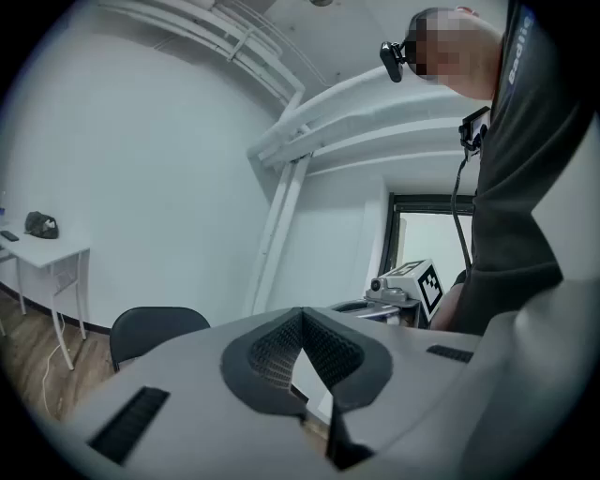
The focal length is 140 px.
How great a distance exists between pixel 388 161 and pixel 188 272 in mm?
1936

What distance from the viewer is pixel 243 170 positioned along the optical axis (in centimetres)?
134.0

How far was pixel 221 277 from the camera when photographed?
129.7 cm

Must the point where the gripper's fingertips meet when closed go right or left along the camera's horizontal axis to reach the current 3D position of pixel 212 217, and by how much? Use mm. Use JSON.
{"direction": "left", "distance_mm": 829}

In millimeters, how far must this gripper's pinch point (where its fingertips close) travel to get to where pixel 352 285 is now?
851

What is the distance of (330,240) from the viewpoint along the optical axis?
3.487ft

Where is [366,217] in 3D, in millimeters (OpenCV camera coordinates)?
(460, -164, 939)

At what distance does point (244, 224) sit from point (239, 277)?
0.566 m

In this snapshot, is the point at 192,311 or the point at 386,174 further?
the point at 386,174

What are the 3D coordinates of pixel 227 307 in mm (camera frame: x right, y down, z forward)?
(-789, 720, 1348)

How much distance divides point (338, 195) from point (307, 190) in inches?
14.89

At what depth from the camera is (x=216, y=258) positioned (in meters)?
1.247

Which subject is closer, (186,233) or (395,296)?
(395,296)

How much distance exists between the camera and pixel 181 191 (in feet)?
3.177

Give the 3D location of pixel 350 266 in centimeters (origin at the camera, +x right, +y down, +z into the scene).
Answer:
(33.1, 17.7, 91.3)

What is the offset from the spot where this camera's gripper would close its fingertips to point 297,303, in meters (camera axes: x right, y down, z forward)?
(-0.032, 0.447, 0.960)

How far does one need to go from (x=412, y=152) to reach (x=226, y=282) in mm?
2022

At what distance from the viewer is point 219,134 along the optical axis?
1.101 meters

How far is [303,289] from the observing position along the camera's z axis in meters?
1.077

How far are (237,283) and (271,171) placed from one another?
4.414 ft

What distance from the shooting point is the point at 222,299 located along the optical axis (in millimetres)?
1311

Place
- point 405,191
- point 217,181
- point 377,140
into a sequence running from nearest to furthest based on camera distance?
1. point 377,140
2. point 405,191
3. point 217,181

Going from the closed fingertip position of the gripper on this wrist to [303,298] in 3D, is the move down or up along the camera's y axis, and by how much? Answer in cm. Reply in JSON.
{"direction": "down", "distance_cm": 39.9}

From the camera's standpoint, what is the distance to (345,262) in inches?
37.09

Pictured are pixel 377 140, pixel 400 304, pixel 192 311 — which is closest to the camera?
pixel 400 304

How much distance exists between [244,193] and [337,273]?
46.97 inches

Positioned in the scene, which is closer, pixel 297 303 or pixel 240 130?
pixel 297 303
